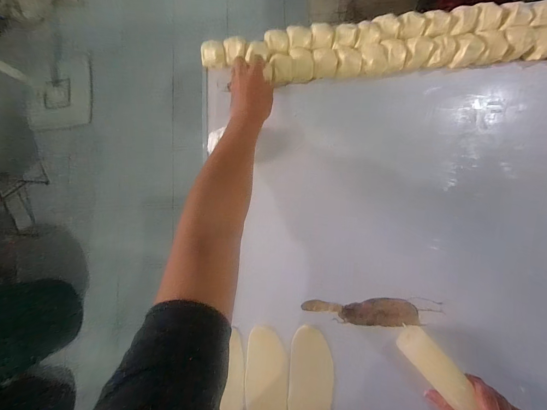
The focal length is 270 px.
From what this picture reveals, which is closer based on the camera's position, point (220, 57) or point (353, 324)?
point (353, 324)

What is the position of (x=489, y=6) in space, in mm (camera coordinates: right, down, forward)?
(382, -351, 480)

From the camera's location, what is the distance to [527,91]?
50.0 cm

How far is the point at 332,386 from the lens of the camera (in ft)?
1.611

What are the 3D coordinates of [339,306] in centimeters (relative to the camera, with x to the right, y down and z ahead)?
(12.3, 19.0, 50.8)

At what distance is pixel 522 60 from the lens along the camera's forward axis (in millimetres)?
492

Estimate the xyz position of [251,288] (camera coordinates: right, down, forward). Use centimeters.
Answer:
(-4.2, 16.0, 52.4)

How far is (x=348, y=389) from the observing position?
19.29 inches

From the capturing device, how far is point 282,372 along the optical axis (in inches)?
19.87

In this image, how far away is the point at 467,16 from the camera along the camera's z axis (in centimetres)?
49.1

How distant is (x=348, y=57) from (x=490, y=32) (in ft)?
0.810

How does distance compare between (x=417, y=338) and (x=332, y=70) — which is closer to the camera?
(x=417, y=338)

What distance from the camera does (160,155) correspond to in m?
1.566

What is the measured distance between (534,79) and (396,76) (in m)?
0.244

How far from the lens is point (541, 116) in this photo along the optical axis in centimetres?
49.3

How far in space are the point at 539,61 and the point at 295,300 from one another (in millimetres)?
617

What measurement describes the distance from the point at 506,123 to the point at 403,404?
54.1 centimetres

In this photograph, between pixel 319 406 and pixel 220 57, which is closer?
pixel 319 406

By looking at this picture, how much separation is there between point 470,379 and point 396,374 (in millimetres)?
110

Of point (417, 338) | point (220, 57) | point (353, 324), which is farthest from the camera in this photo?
point (220, 57)

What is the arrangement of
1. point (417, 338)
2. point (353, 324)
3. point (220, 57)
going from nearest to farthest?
point (417, 338) < point (353, 324) < point (220, 57)

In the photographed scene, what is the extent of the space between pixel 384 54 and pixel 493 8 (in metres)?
0.200

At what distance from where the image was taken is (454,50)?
0.481 m
